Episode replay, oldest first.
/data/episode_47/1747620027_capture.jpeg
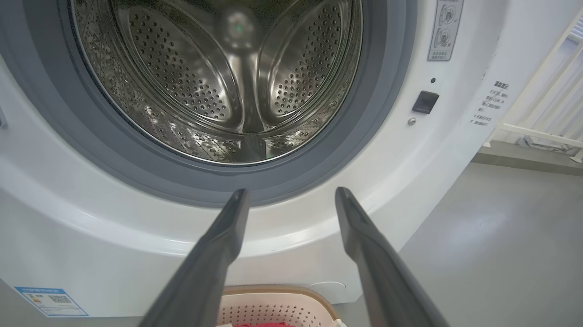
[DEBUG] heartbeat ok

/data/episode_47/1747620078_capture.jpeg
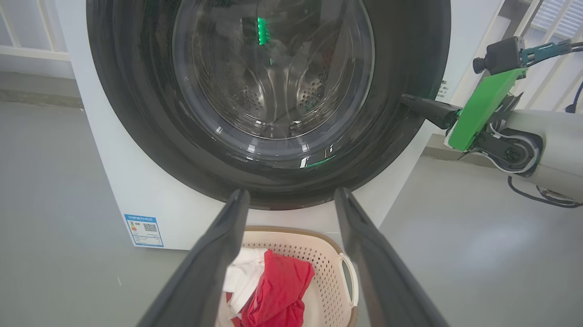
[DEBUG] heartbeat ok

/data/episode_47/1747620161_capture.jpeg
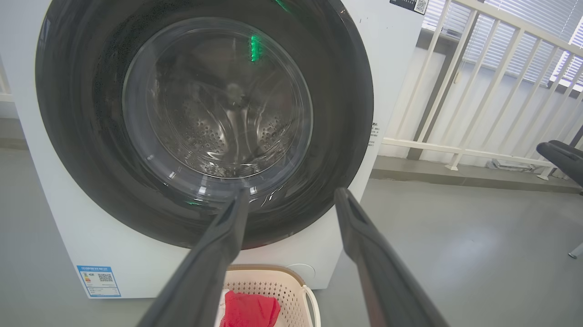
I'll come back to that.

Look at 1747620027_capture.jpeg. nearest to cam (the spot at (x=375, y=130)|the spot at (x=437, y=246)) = spot at (x=375, y=130)
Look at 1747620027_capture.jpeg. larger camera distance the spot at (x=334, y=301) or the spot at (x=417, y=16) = spot at (x=334, y=301)
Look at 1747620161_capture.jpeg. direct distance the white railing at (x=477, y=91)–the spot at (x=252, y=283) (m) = 1.728
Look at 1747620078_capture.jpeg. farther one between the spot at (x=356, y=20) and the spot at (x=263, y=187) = spot at (x=263, y=187)
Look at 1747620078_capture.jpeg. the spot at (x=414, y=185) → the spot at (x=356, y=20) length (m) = 1.017
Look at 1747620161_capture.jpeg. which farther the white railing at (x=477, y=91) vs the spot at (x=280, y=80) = white railing at (x=477, y=91)
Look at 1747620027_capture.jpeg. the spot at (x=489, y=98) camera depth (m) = 0.204
